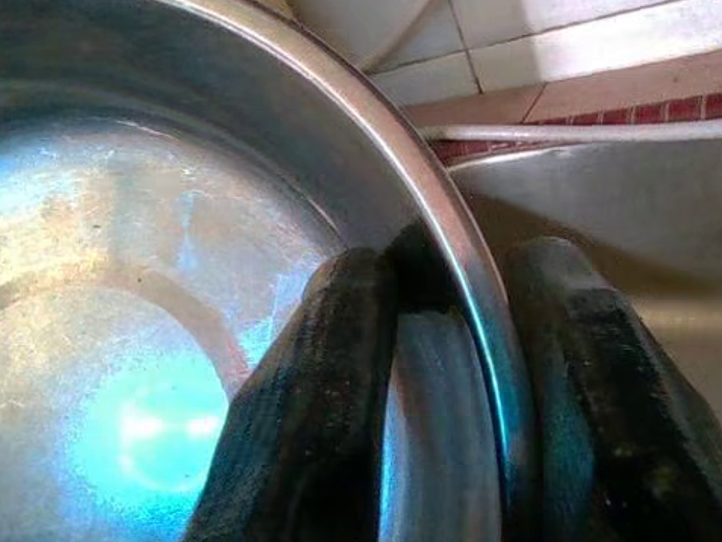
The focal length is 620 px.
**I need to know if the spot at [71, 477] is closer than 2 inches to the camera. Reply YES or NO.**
NO

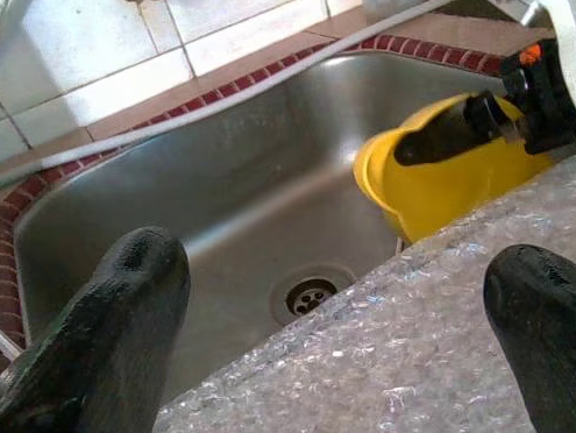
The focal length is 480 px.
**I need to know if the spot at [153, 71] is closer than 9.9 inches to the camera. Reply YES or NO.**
NO

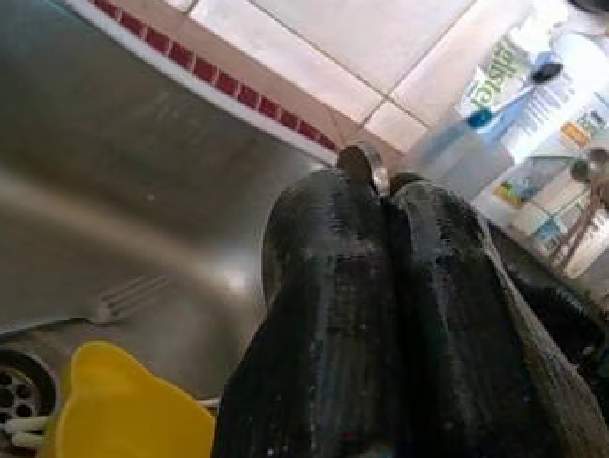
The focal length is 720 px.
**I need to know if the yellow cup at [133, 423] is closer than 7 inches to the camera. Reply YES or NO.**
NO

